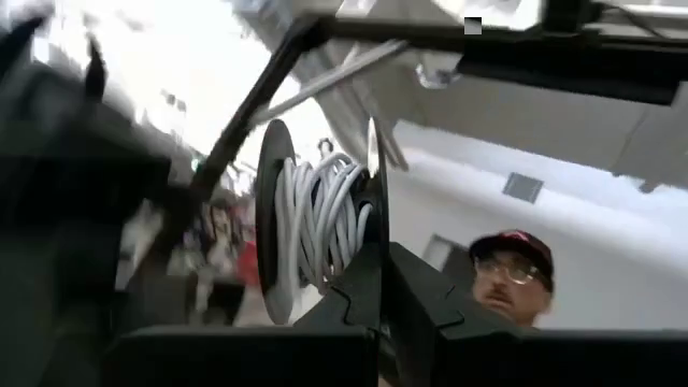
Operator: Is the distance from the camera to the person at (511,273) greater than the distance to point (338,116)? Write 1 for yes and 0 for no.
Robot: 0
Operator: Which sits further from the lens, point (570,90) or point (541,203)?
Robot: Point (541,203).
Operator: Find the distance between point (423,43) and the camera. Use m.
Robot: 0.53 metres.
